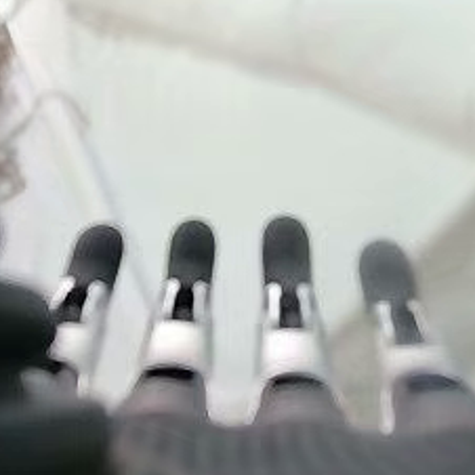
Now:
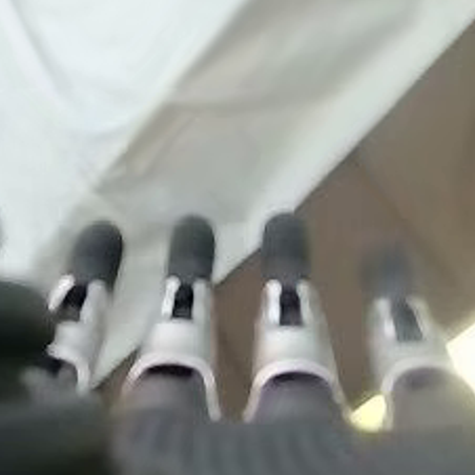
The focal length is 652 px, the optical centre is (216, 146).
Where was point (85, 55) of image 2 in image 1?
hidden
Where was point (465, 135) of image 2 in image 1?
out of view
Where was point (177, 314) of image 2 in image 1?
on the gripper
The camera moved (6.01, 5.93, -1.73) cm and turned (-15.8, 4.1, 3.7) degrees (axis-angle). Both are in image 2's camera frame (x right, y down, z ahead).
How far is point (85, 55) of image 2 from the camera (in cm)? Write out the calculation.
Same point in image 1: hidden, so can't triangulate
Depth ≈ 54.1 cm
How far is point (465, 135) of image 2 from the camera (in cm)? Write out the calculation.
Same point in image 1: out of view, so can't triangulate
Depth ≈ 48.8 cm
